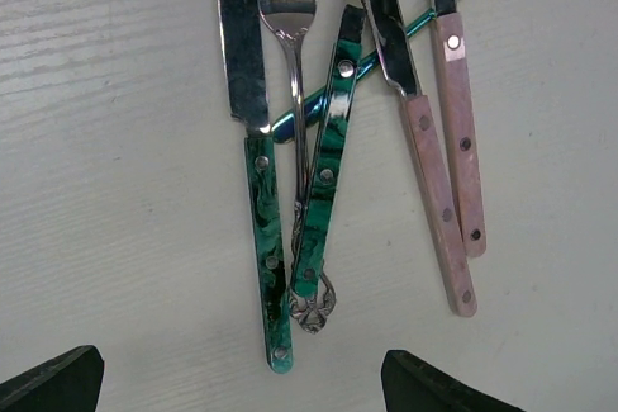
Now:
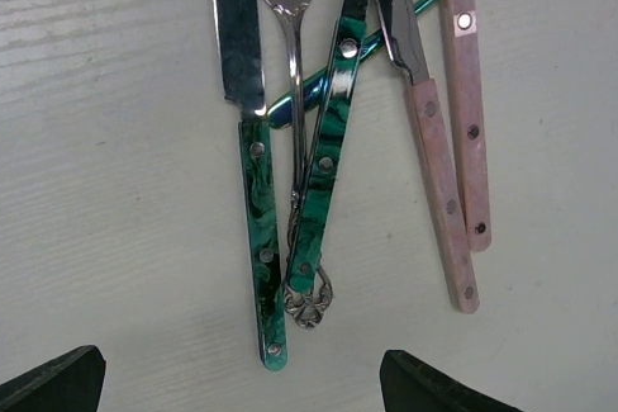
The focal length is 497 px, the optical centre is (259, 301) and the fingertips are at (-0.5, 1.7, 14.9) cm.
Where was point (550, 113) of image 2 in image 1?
[539, 126]
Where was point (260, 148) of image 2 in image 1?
[264, 162]
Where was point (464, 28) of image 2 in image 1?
[453, 48]
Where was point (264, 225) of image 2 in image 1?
[269, 233]
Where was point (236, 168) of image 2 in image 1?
[242, 180]
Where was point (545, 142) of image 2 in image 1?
[535, 153]
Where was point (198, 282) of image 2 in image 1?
[207, 288]
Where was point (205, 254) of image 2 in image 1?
[214, 261]
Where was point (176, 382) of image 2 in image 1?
[187, 384]
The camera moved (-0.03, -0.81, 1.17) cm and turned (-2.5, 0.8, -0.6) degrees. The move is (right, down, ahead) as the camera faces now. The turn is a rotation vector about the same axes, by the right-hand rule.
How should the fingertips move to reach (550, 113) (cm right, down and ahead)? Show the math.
Same point in image 1: (539, 126)
Lens distortion: small
With the camera's turn undone = (539, 126) rotated by (2.5, -0.8, 0.6) degrees = (536, 106)
Shift in x = 536 - 550 = -14 px
Pixels from centre = 536 - 259 = 277 px
Depth = (focal length × move right - pixels from centre × move ahead) / shift = (497 × (-0.03) - 277 × 1.17) / (-14) = (-14.91 - 324.09) / (-14) = -339 / (-14) = 24.2 cm
Right of the camera ≈ 14.4 cm
Down from the camera ≈ -9.3 cm
Offset = (right, down, depth) - fingertips = (14.4, -9.3, 24.2) - (-0.5, 1.7, 14.9) = (14.9, -11.0, 9.3) cm
Is that point where the fingertips would close? no
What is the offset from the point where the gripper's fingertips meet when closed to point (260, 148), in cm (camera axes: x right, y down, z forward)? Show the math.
Same point in image 1: (264, 162)
Lens distortion: small
With the camera's turn undone = (264, 162) rotated by (2.5, -0.8, 0.6) degrees = (259, 138)
Shift in y = 138 - 148 = -10 px
Pixels from centre = 138 - 301 = -163 px
Depth = (focal length × move down - pixels from centre × move ahead) / shift = (497 × (-0.81) - (-163) × 1.17) / (-10) = (-402.57 - (-190.71)) / (-10) = -211.86 / (-10) = 21.2 cm
Right of the camera = (x - centre x) × depth / focal length = (260 - 259) × 21.2 / 497 = 0.0 cm
Down from the camera = (y - centre y) × depth / focal length = (148 - 301) × 21.2 / 497 = -6.5 cm
Offset = (right, down, depth) - fingertips = (0.0, -6.5, 21.2) - (-0.5, 1.7, 14.9) = (0.5, -8.2, 6.3) cm
Is that point where the fingertips would close? no
